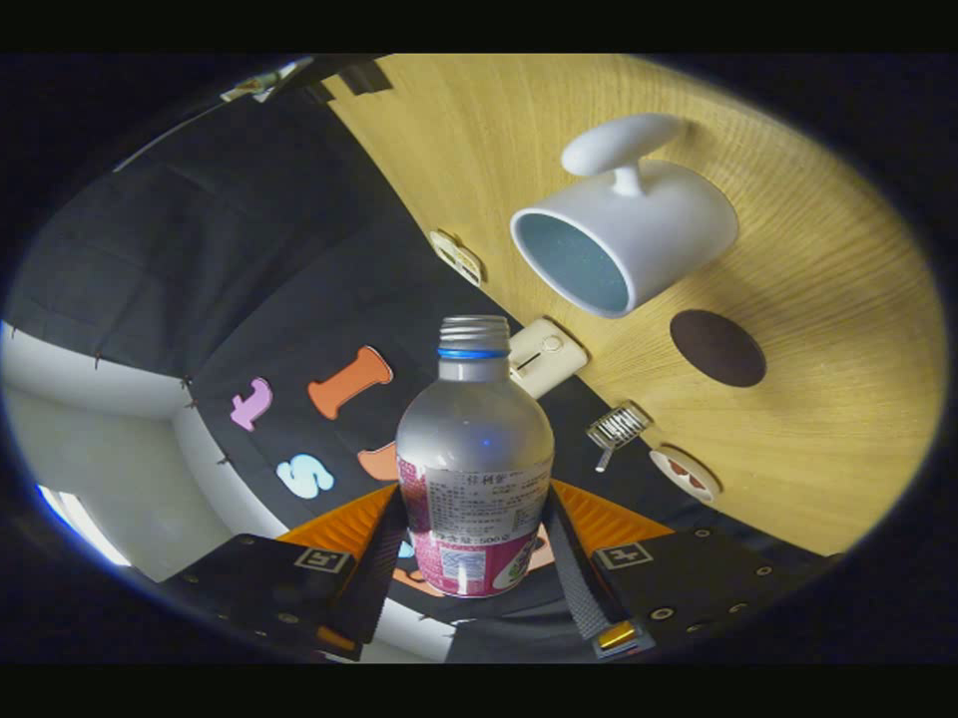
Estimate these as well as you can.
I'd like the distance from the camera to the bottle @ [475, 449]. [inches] Maybe 4.1 inches.
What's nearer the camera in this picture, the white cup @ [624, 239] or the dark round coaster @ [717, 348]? The white cup is nearer the lens.
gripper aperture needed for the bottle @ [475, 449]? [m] Somewhere near 0.057 meters.
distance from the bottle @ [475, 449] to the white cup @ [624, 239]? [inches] About 3.5 inches apart.
